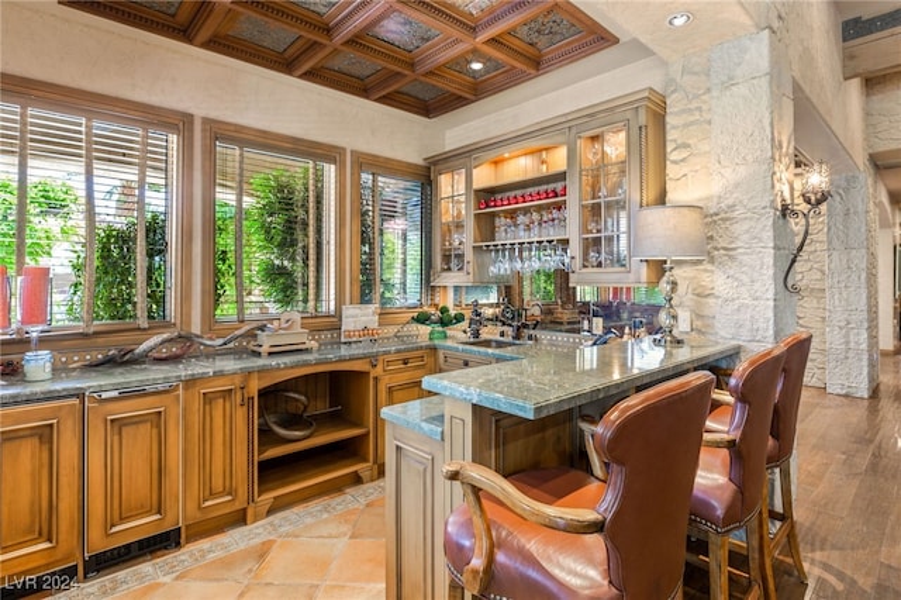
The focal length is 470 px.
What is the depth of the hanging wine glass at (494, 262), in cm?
421.1
